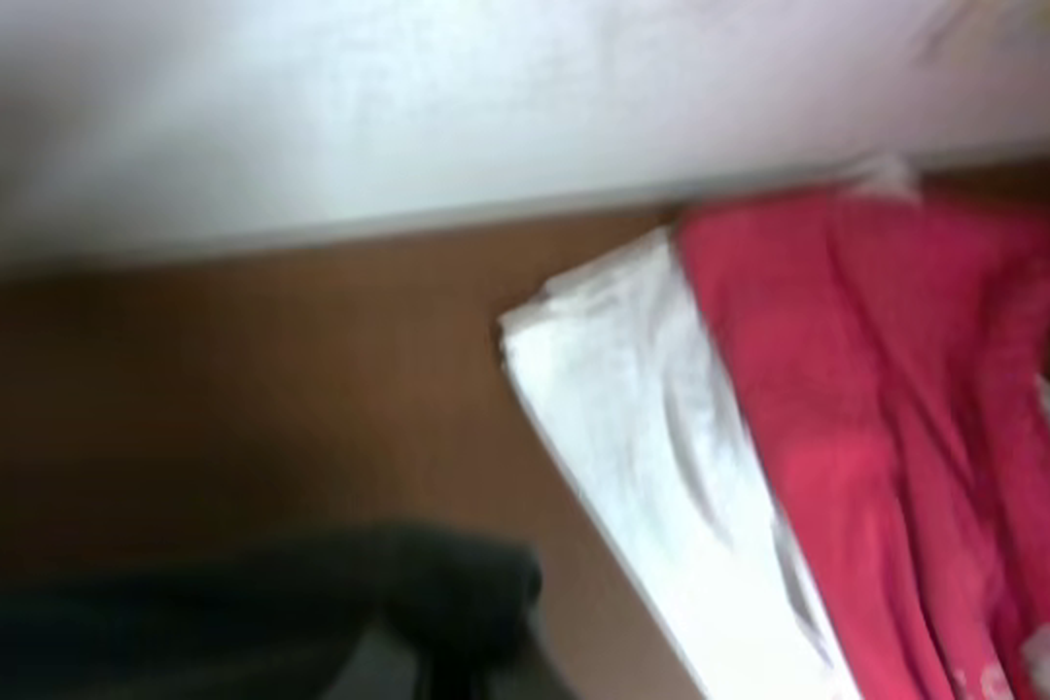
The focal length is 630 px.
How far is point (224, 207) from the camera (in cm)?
44.2
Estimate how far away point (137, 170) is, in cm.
39.1
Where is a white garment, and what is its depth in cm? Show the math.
Pixel: (619, 378)
Edges: (601, 531), (758, 463)
Apparent size = √((758 − 601)² + (531 − 463)²) = 171 px
Physical size ≈ 11.5 cm
Depth = focal length × physical size ÷ apparent size = 630 × 11.5 ÷ 171 = 42.4 cm
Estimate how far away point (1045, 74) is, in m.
0.407
